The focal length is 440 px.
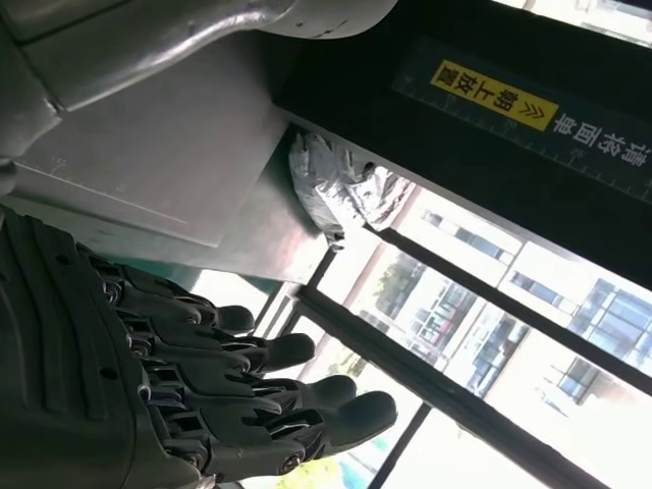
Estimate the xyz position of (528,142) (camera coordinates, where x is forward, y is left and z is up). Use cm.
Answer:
(34.4, -15.3, 7.8)

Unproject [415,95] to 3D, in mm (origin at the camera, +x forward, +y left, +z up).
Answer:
(375, -74, 125)

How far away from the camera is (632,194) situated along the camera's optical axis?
31.9 centimetres

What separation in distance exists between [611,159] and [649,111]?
4.2 centimetres

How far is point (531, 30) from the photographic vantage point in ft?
1.166

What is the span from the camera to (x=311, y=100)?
1.325 ft

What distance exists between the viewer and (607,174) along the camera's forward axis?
12.81 inches

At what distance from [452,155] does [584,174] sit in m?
0.093

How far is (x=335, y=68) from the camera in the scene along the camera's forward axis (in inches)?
15.76

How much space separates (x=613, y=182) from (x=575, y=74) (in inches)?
3.45

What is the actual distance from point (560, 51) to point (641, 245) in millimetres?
157

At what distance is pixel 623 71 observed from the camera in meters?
0.333

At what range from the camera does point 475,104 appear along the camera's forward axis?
35.9 cm

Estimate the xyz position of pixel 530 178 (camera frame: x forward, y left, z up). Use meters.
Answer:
(0.339, -0.153, 0.049)

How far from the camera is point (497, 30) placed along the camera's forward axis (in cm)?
36.3

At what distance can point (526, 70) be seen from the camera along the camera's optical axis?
352 millimetres

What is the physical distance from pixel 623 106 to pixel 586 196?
7.1 cm

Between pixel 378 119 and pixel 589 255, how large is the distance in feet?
0.630
